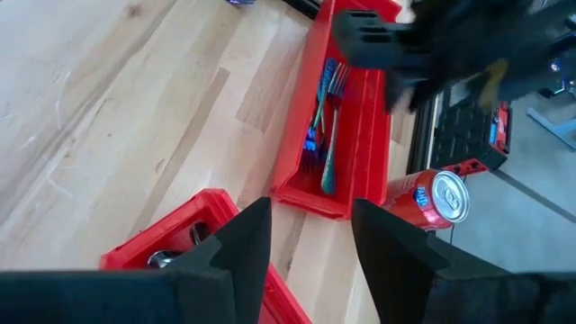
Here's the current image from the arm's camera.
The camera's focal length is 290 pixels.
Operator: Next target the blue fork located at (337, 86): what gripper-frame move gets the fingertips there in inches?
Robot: 2.5 right, then 0.2 up, then 14.0 forward
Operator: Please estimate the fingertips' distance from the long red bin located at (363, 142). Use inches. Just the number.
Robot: 10.5
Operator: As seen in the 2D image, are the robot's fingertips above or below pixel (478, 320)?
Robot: above
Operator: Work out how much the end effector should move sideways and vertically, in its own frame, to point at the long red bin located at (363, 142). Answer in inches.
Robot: 3.3 right, then 2.0 down
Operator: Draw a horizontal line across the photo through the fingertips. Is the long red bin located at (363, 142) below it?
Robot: no
